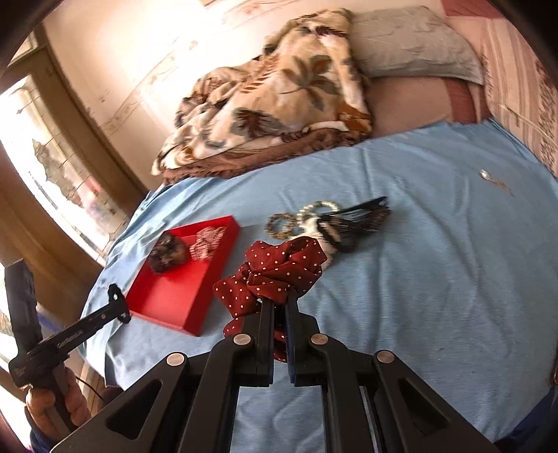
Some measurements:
Prompt: For this image, determine the depth of the dotted red scrunchie near 279,268.
Response: 5.2 inches.

Prompt: How big is the depth gap between point 217,131 and point 315,83?
Response: 5.6 inches.

Prompt: Tell me the distance from the camera to the blue sheet near 419,296.
Response: 7.8 inches.

